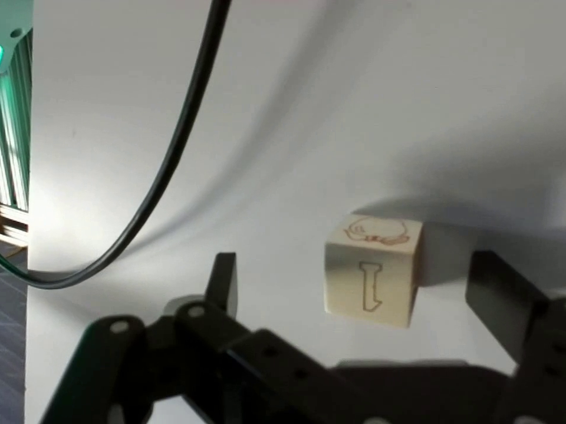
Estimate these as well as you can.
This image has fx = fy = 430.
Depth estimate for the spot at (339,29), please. 15.6 centimetres.
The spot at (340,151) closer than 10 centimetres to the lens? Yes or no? No.
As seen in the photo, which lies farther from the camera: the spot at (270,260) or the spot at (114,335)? The spot at (270,260).
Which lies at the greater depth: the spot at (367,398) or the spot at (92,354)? The spot at (92,354).
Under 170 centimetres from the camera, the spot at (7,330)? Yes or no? No.
